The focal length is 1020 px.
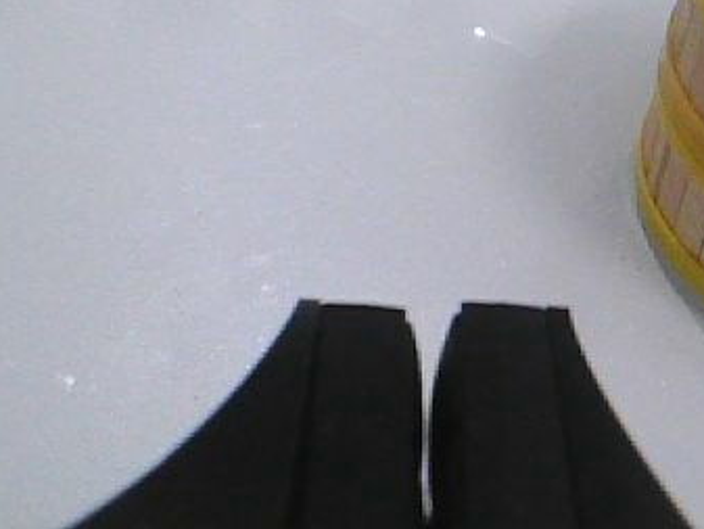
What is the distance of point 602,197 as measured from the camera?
473 millimetres

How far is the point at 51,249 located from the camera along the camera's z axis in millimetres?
457

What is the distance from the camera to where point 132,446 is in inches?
15.45

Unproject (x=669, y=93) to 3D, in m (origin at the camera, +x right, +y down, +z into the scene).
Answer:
(0.133, -0.071, 0.418)

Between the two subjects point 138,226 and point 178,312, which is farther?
point 138,226

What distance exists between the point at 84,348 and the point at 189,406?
0.172 ft

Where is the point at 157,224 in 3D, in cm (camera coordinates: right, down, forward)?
(-8.6, -1.8, 46.5)

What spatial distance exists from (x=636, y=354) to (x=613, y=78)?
0.180 meters

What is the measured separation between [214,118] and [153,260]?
0.311 feet

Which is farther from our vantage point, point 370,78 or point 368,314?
point 370,78

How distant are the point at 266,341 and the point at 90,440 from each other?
2.92 inches

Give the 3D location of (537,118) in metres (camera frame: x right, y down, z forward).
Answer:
(0.094, -0.074, 0.510)

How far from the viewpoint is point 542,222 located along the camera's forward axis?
462mm

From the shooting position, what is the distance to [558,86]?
526 mm

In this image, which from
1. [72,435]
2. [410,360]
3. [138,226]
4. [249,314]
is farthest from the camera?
[138,226]

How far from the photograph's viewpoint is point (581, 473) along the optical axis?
0.291ft

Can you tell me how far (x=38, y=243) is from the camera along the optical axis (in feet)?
1.505

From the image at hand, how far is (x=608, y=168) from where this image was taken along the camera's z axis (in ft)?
1.592

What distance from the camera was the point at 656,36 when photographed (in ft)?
1.816

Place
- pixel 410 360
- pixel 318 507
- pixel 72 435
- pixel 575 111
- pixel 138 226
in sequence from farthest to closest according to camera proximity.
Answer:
1. pixel 575 111
2. pixel 138 226
3. pixel 72 435
4. pixel 410 360
5. pixel 318 507

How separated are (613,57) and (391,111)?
130 mm

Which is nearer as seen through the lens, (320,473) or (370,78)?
(320,473)

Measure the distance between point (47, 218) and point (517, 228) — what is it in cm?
21.0
